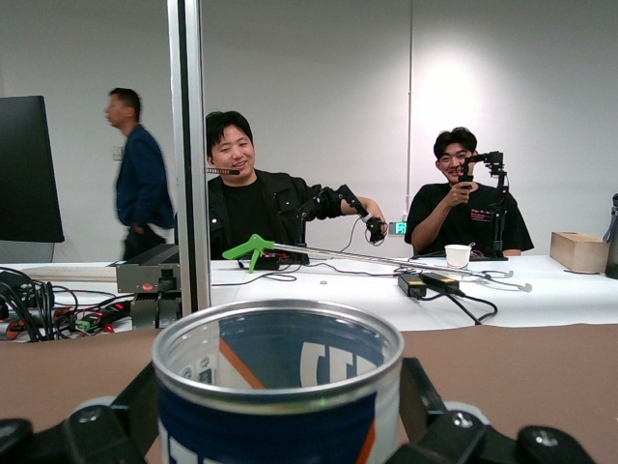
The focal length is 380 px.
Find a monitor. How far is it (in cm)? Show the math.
Position in the image: (29, 195)
Opposite edges: (31, 96), (31, 241)
Apparent size = 241 - 96 = 145 px
True size ≈ 31.8 cm
Depth = focal length × true size / apparent size = 380 × 31.8 / 145 = 83.3 cm
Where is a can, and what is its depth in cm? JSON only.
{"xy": [268, 381], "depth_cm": 14.5}
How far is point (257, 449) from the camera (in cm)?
8.3
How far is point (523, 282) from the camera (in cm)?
99.6
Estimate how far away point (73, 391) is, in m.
0.461
